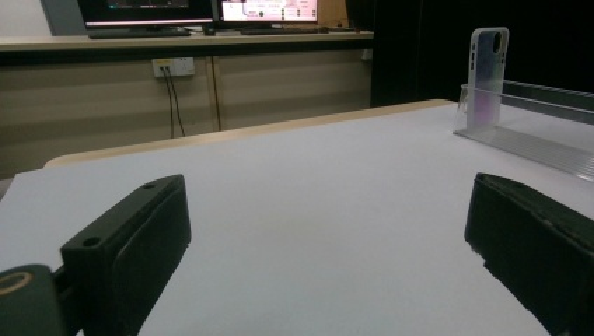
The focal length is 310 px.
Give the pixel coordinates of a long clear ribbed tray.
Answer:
(533, 144)

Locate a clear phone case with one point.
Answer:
(485, 77)

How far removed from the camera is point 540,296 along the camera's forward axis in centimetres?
7.0

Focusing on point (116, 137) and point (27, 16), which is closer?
point (116, 137)

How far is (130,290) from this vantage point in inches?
2.53

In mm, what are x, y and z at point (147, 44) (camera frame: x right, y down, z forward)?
(-453, -376, 913)

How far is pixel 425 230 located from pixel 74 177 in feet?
1.21

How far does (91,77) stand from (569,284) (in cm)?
147.7

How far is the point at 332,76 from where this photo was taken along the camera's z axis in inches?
69.81

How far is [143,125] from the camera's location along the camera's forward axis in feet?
4.46

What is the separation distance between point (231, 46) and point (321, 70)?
0.72 m

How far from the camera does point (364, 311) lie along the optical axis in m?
0.19

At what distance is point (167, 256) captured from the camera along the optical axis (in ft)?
0.26

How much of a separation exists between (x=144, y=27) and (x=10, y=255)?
5.301ft

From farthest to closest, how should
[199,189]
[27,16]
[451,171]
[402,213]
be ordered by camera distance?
[27,16]
[451,171]
[199,189]
[402,213]

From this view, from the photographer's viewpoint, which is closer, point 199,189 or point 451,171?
point 199,189

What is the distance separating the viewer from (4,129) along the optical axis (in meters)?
1.13

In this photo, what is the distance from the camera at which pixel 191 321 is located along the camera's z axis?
184mm

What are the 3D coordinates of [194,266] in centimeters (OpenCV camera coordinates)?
(-7.6, 7.2, 22.3)
